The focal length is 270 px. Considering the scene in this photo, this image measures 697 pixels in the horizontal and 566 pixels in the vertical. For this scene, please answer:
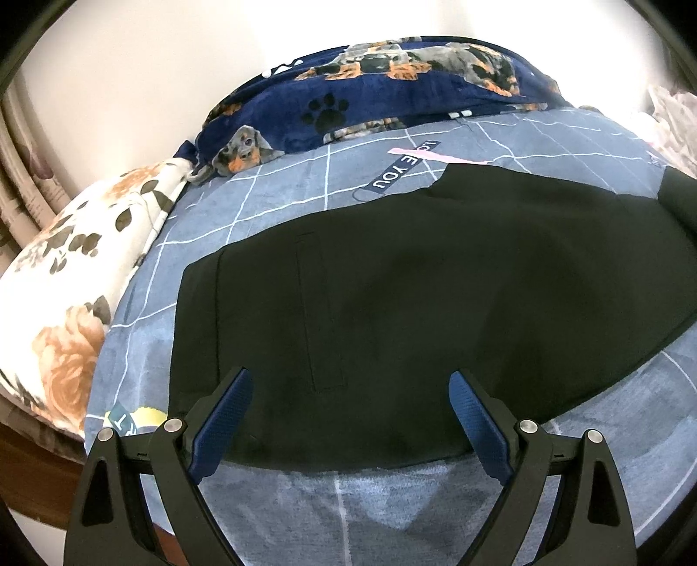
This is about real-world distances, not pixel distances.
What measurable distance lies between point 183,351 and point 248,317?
58 mm

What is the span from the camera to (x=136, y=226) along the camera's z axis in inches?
13.41

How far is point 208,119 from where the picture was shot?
0.439 metres

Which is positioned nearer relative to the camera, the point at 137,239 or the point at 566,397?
the point at 566,397

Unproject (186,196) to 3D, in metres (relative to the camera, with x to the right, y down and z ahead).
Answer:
(-0.321, -0.193, 0.434)

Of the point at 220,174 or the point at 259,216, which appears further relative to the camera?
the point at 220,174

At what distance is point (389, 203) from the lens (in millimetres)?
202

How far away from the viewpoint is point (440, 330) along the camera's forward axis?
0.476ft

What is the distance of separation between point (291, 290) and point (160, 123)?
25.85 inches

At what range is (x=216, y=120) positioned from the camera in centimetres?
43.2

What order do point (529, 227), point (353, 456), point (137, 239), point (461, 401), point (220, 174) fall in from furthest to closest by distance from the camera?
point (220, 174), point (137, 239), point (529, 227), point (353, 456), point (461, 401)

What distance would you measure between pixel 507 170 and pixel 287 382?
0.273 m

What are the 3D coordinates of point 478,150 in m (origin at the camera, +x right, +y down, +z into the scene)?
(0.168, -0.186, 0.282)

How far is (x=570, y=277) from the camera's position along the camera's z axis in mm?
142

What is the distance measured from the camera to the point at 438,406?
0.122 m

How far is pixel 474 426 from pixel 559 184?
259 millimetres

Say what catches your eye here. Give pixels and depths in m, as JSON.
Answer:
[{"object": "flat black fabric pants", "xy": [414, 305], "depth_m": 0.155}]

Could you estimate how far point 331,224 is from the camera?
0.639ft
